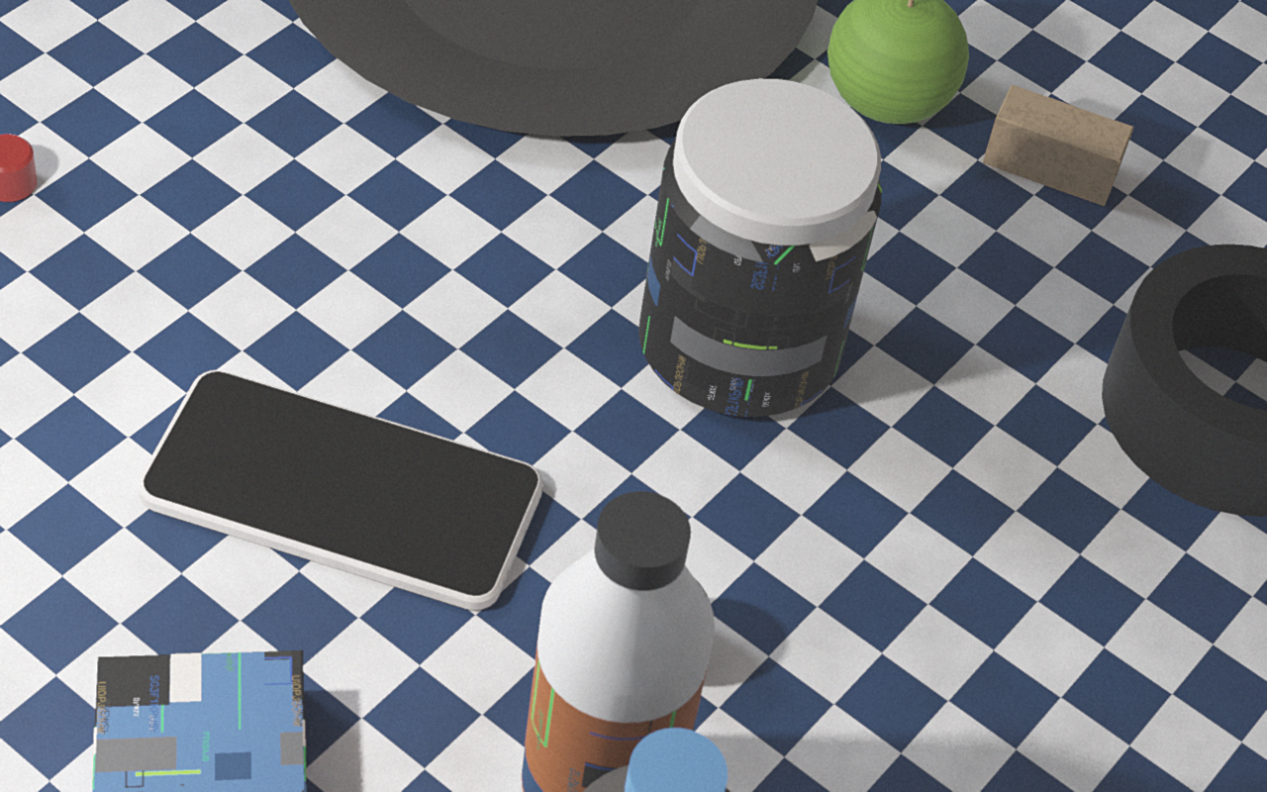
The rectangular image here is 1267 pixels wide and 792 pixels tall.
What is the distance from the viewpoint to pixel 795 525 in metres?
0.989

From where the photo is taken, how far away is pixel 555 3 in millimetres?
1170

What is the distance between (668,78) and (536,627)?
31.0cm

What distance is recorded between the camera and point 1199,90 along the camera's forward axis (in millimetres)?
1183

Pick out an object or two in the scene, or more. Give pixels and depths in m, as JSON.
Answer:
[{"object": "jar", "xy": [759, 247], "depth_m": 0.941}, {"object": "bottle", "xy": [617, 647], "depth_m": 0.781}]

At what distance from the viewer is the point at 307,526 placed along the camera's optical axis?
37.56 inches

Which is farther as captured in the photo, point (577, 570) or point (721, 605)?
point (721, 605)

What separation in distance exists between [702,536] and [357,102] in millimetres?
284

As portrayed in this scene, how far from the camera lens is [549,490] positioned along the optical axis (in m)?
0.987

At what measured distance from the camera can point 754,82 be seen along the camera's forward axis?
97.7 centimetres

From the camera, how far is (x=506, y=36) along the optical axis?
1.152m

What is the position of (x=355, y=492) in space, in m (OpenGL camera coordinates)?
(-0.111, -0.039, -0.967)

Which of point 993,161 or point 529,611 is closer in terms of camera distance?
point 529,611

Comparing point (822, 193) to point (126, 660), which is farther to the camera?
point (822, 193)

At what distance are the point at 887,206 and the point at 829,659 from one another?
254mm

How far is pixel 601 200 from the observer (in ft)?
3.592

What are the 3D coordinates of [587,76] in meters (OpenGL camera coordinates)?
(-0.022, 0.150, -1.136)

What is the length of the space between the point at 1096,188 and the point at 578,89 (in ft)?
0.803
